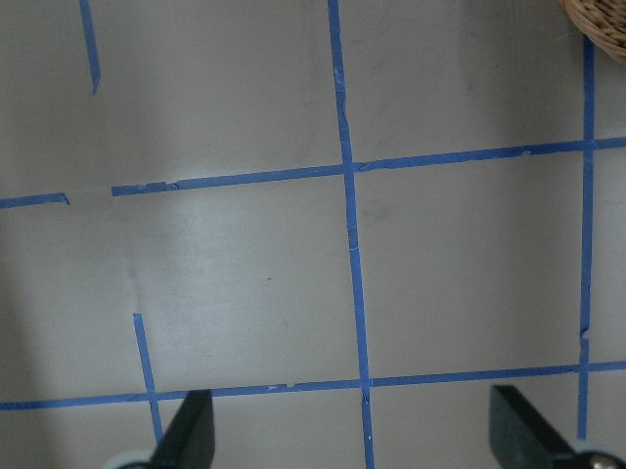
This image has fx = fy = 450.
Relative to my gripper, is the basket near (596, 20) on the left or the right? right
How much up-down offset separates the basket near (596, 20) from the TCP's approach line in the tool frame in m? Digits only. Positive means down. -0.209
